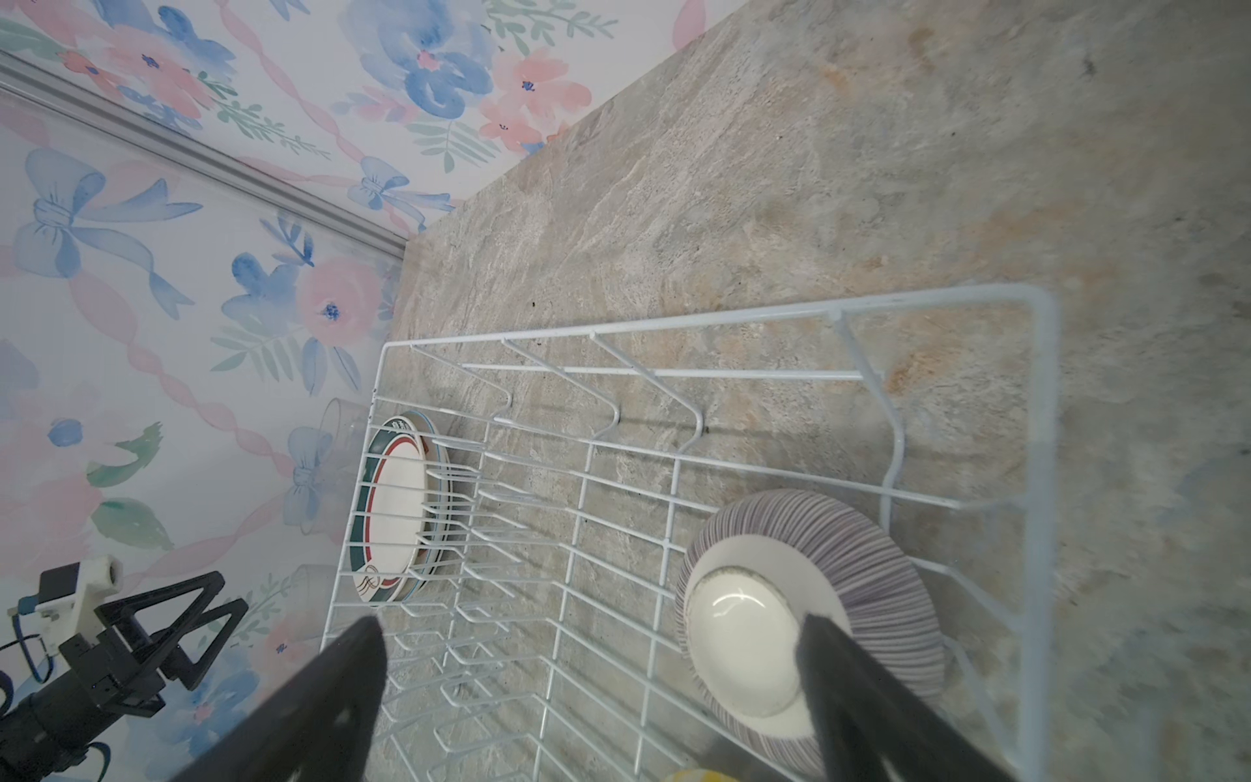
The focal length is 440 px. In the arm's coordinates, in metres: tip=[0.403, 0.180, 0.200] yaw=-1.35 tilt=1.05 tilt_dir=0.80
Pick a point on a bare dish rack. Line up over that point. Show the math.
Bare dish rack: pixel (532, 677)
Where the gripper would land: (773, 606)
Offset right in the picture ~ -0.246 m
Offset up in the picture ~ -0.068 m
Picture right, in the arm's axes = (cos(yaw), sin(yaw)) = (cos(-1.35), sin(-1.35)) = (0.219, -0.976)
Picture up, in the arm's axes = (-sin(yaw), cos(yaw)) = (0.976, 0.219)
Move = offset right * picture right + offset up * picture up = -0.246 * (0.219, -0.976) + (-0.068) * (0.976, 0.219) = (-0.120, 0.225) m
Target = tip + move = (0.403, 0.180) + (-0.120, 0.225) = (0.283, 0.405) m
Length of the move = sqrt((-0.120)**2 + 0.225**2) = 0.255 m
Lined up before moving (within 0.02 m)? 0.255 >= 0.02, so no
